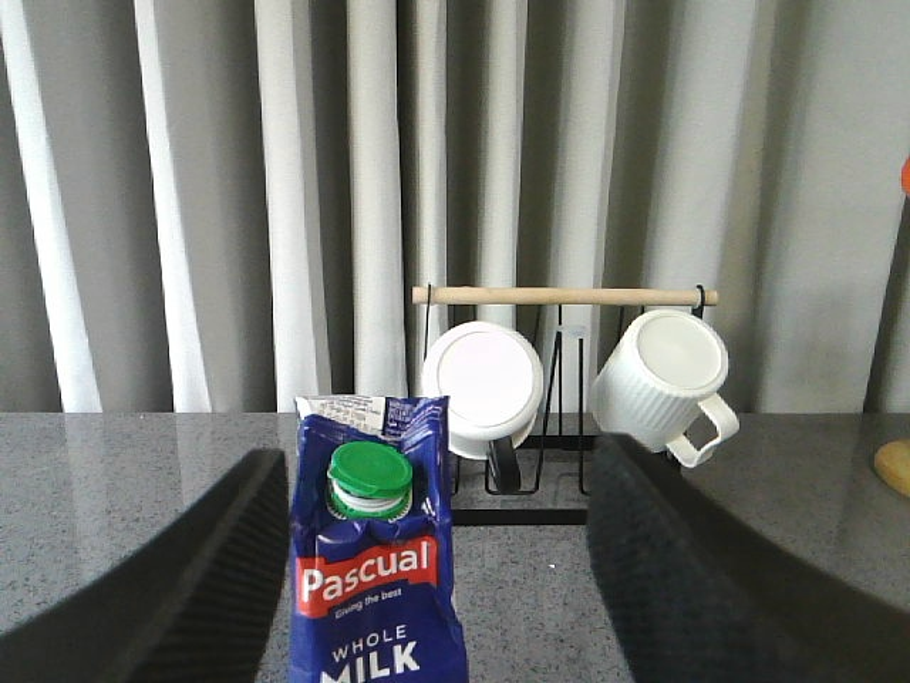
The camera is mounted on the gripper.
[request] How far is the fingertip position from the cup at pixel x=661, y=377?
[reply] 40.2 cm
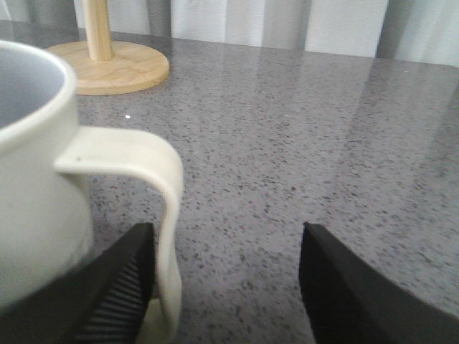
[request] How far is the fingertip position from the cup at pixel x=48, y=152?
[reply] 6.7 cm
